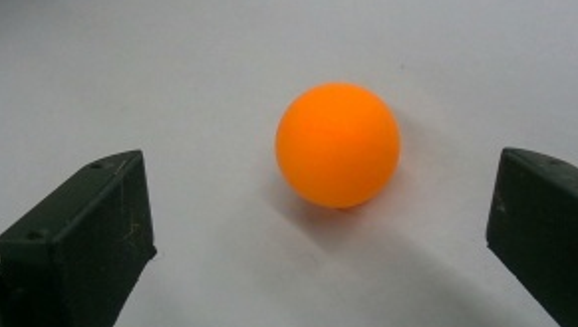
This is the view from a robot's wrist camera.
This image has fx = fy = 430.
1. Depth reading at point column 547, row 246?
79 millimetres from the camera.
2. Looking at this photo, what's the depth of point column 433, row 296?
Somewhere near 125 millimetres.
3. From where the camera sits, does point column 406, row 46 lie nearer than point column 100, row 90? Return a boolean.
true
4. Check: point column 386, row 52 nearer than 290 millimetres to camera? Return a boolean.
true
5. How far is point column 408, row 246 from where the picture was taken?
Depth: 135 millimetres.
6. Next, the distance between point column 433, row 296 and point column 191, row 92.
Close to 137 millimetres.
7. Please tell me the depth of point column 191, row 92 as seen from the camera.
It's about 201 millimetres away.
